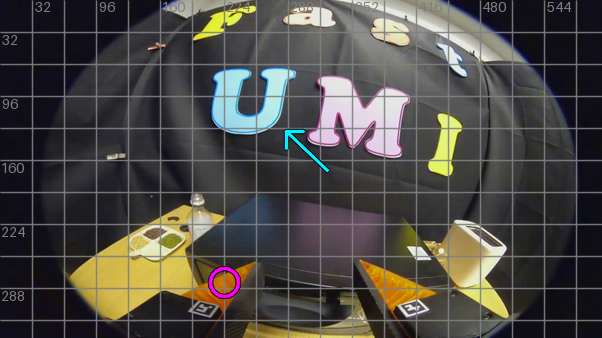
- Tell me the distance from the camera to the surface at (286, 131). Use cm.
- Roughly 65.1 cm
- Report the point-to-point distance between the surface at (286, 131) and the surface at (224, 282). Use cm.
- Roughly 60.8 cm
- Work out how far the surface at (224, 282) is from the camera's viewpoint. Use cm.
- Roughly 9.1 cm
